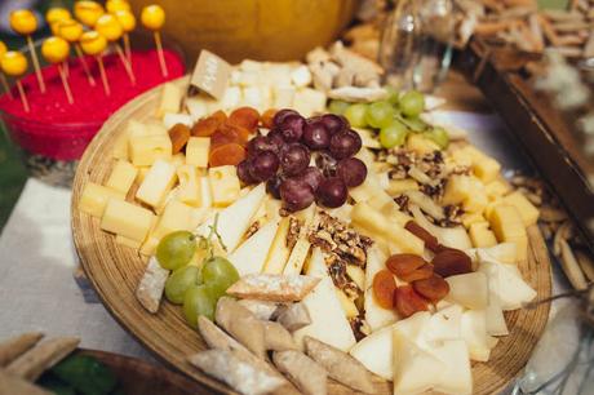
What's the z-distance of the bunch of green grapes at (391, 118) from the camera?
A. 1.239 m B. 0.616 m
B
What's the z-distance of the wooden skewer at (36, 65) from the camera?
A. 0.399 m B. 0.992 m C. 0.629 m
C
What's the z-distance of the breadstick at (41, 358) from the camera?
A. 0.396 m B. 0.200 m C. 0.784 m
A
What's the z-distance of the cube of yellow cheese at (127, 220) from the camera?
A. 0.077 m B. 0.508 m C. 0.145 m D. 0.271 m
B
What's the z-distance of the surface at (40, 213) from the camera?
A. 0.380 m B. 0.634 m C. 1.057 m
B
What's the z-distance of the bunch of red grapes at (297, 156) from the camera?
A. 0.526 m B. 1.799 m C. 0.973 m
A
